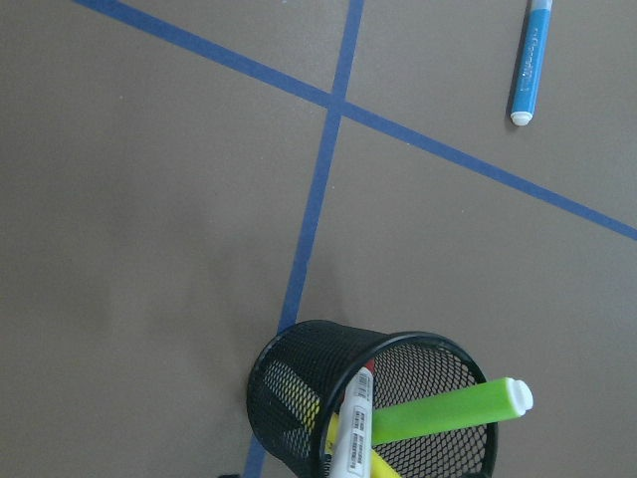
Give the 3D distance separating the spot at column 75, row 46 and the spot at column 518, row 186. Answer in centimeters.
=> 30.8 cm.
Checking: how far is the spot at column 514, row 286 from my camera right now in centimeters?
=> 34.8 cm.
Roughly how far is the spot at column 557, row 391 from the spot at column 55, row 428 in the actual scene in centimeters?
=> 34.6 cm.
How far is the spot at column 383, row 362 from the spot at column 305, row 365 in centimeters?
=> 7.1 cm.
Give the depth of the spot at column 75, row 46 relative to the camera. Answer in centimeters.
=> 23.0 cm.
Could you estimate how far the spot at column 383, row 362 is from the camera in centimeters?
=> 27.3 cm.
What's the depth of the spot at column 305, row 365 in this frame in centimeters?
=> 21.9 cm.
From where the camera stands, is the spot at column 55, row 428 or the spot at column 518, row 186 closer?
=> The spot at column 55, row 428.
